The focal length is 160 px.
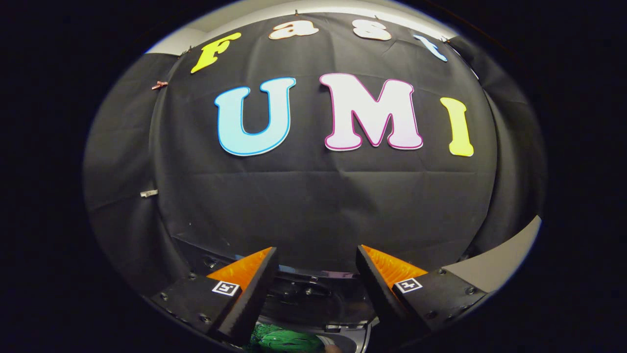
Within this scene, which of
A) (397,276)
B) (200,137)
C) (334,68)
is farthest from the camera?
(200,137)

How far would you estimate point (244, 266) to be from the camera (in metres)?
0.104

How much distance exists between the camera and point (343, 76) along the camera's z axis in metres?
0.436

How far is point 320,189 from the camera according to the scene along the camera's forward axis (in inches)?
19.93

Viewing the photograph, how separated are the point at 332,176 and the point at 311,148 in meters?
0.118

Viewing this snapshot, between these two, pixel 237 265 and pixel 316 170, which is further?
pixel 316 170

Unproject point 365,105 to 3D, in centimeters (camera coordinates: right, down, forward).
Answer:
(15.5, -29.3, 45.4)

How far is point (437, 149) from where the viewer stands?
1.524 ft

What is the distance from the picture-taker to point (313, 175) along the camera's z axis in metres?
0.500

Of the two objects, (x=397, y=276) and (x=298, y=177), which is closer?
(x=397, y=276)

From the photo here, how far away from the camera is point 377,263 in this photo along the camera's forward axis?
0.365ft

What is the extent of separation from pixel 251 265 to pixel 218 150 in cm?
54.3

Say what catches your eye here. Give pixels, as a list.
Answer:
- washing machine [313,299]

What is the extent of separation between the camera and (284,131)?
0.480m

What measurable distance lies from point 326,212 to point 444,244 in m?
0.595

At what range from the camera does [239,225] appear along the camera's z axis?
0.542 metres

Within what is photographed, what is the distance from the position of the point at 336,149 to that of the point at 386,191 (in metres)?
0.226

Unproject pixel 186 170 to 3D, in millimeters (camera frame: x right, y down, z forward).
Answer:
(-563, -61, 517)
